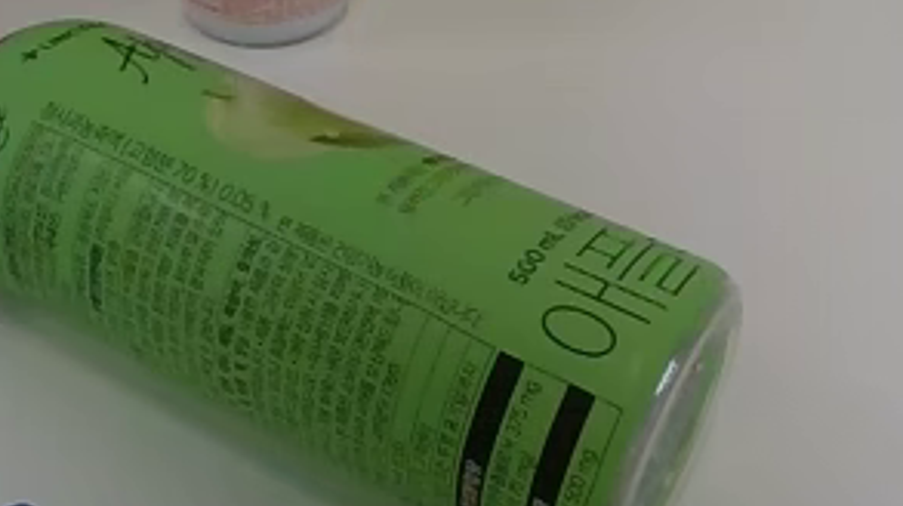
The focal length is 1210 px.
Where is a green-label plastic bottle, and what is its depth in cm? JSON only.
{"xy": [543, 384], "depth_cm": 19.7}
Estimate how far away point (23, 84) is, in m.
0.245
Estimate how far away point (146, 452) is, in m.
0.250
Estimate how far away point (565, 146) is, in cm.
34.3
